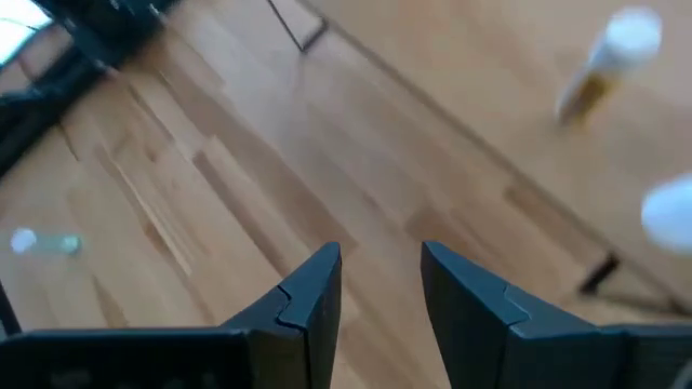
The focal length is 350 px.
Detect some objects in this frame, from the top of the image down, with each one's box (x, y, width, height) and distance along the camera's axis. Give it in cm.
1. white round object: [591, 6, 72, 63], 13.3 cm
2. amber bottle with white cap: [556, 8, 106, 116], 13.3 cm
3. white round object: [641, 175, 51, 80], 16.2 cm
4. white round object: [10, 228, 27, 26], 40.4 cm

